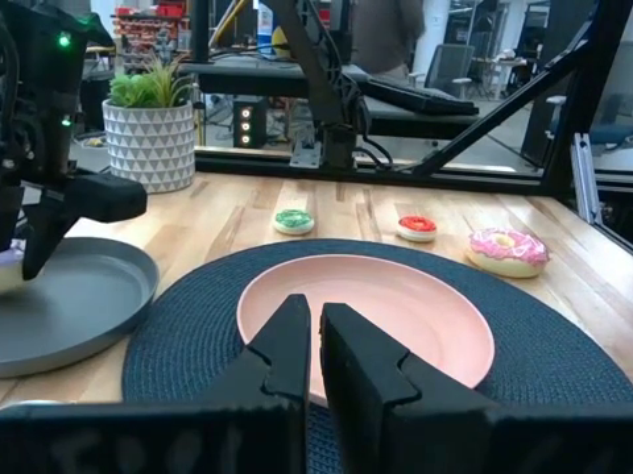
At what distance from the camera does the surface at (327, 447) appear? 0.257 metres
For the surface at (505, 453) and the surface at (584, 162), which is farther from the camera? the surface at (584, 162)
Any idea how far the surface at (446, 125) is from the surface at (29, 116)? 1.034 metres
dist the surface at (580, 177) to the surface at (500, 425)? 0.823 metres
